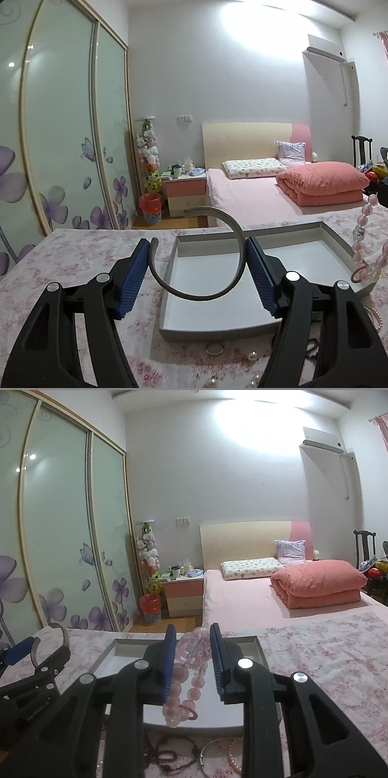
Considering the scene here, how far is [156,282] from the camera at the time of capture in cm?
27.5

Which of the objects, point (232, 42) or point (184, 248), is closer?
point (184, 248)

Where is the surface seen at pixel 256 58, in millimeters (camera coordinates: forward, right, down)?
(1793, 787, -1743)

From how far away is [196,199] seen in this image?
79.51 inches

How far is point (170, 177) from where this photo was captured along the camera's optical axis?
1999 millimetres

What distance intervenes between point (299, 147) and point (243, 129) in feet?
2.503

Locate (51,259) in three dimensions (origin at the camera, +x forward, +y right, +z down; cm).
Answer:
(31.8, -33.9, 15.4)

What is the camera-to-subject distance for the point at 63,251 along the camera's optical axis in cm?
35.3

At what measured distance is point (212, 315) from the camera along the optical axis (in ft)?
0.675

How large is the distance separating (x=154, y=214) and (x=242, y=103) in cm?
167.1

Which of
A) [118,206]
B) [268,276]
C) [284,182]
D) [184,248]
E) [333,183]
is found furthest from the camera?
[118,206]

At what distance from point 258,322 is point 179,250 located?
20.2cm

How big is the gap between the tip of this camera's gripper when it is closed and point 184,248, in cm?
22.6

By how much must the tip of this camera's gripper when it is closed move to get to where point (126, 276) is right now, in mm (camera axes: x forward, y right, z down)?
(-55, -34, 3)

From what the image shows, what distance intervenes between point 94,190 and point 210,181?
108.4 cm

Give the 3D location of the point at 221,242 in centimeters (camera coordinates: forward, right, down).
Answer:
(34.4, 5.3, 9.3)

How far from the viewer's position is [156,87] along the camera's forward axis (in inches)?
76.62

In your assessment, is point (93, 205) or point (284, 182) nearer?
point (93, 205)

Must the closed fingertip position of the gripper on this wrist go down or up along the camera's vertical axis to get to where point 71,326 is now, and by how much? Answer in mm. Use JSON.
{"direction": "down", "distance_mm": 20}

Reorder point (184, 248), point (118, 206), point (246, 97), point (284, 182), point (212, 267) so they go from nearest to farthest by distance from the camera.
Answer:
point (212, 267)
point (184, 248)
point (284, 182)
point (118, 206)
point (246, 97)

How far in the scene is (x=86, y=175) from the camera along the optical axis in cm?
121.7

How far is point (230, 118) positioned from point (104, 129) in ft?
4.712

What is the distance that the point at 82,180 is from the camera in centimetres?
114.7

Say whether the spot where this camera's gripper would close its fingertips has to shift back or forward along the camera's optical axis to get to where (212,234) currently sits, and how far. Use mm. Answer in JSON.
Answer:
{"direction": "forward", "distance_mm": 218}

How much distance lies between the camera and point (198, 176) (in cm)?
195.1

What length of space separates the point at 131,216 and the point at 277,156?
189.6cm

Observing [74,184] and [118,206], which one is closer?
[74,184]
